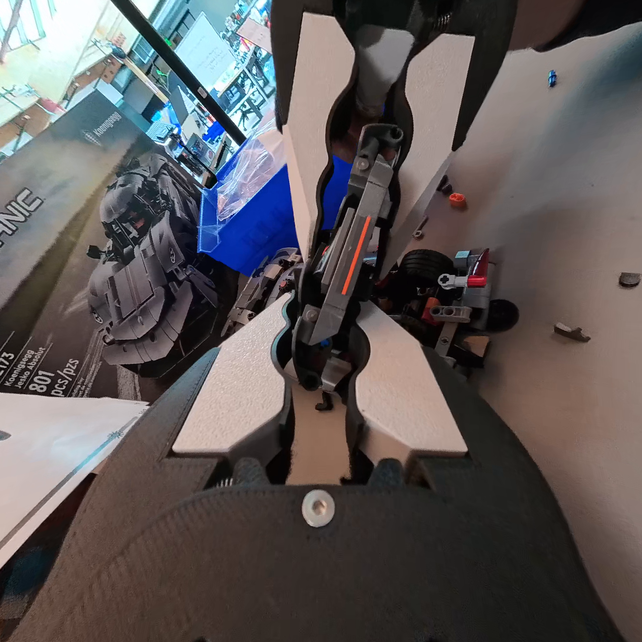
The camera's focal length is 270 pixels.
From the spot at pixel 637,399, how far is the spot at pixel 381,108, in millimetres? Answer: 197 millimetres.
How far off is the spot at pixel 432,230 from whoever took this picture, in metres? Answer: 0.25 metres.
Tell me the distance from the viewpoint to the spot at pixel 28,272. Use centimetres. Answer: 23 centimetres.
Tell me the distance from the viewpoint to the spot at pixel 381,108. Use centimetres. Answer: 15 centimetres.
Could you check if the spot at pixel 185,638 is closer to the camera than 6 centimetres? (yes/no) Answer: Yes.
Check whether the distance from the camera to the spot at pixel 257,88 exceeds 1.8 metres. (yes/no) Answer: Yes.
